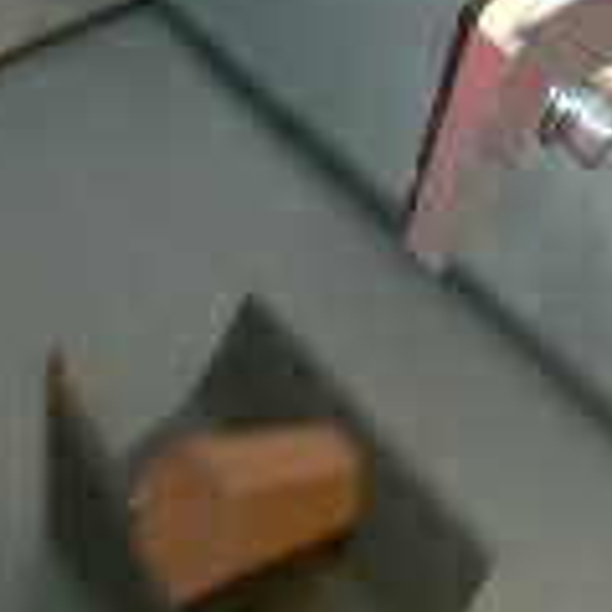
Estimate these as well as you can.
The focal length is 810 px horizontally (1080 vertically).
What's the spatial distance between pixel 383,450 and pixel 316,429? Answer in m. 0.026 m
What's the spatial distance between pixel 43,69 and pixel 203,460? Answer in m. 0.291 m
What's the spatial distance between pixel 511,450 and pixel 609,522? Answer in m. 0.043 m
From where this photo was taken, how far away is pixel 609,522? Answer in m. 0.368 m
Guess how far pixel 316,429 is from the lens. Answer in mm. 304 mm
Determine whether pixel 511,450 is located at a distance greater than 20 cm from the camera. Yep
